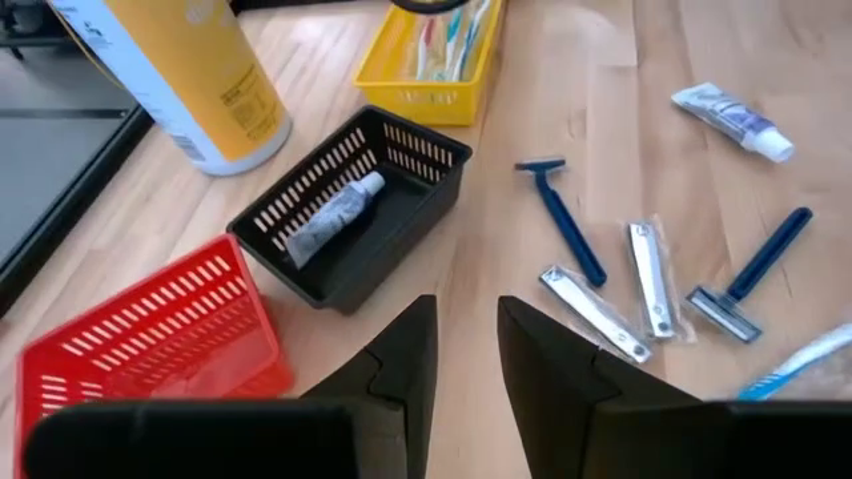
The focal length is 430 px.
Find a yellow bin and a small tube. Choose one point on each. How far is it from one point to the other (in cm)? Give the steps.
Yellow bin: at (433, 101), depth ≈ 38.0 cm
Small tube: at (723, 112), depth ≈ 33.4 cm
Offset in the image plane ≈ 22.8 cm
Depth offset = 38.0 − 33.4 = 4.6 cm
Distance = √(offset in the image plane² + depth offset²) = √(22.8² + 4.6²) = 23.3 cm
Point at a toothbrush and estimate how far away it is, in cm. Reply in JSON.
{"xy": [767, 383], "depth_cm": 23.1}
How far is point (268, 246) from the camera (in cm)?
33.2
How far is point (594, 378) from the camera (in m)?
0.06
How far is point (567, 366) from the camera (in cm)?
6.8
